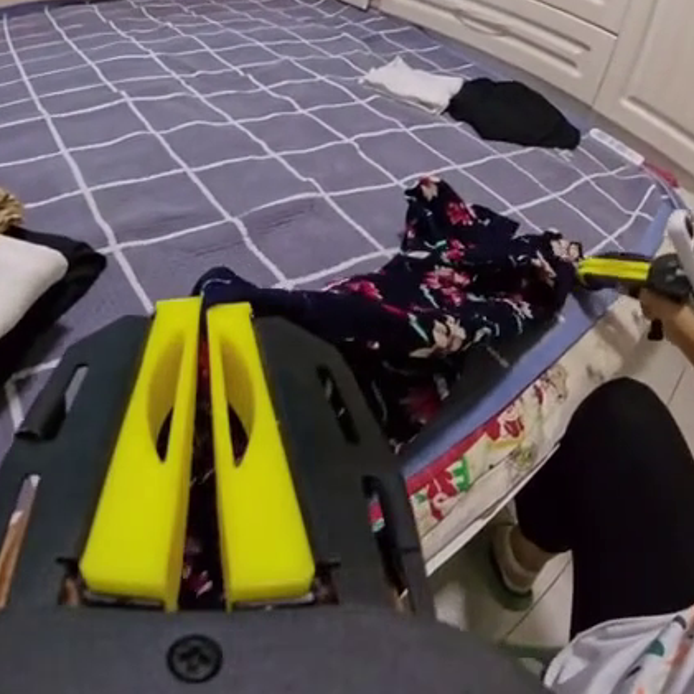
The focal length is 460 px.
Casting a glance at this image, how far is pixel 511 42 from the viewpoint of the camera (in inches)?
51.64

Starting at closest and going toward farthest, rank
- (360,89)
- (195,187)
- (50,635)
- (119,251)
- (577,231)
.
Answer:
(50,635) → (119,251) → (195,187) → (577,231) → (360,89)

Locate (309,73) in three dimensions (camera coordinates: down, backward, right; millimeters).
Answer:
(-711, -1097, -64)

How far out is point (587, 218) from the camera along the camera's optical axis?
3.084 feet

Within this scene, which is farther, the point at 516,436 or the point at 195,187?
the point at 195,187

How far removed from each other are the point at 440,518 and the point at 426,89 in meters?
1.076

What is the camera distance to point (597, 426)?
21.23 inches

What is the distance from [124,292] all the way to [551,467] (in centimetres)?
58.3

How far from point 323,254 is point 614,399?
41.9 centimetres

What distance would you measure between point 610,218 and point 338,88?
0.710 meters

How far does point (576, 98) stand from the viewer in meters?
1.271

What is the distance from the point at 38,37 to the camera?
3.266ft

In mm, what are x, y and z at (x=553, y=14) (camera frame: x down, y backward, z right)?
(-966, -1178, 712)

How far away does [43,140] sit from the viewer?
2.134 ft

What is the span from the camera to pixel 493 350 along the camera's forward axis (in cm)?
59.6

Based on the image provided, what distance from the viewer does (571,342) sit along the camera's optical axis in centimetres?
66.2

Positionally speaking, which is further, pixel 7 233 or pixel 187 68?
pixel 187 68

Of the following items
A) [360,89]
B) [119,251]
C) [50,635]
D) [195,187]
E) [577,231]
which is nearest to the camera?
[50,635]

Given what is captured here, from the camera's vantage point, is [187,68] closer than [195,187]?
No

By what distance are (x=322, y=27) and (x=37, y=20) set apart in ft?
3.359

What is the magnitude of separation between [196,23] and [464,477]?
4.992 ft

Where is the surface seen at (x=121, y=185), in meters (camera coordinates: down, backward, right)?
(-0.246, -0.617, -0.334)

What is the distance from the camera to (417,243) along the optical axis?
66.6 cm
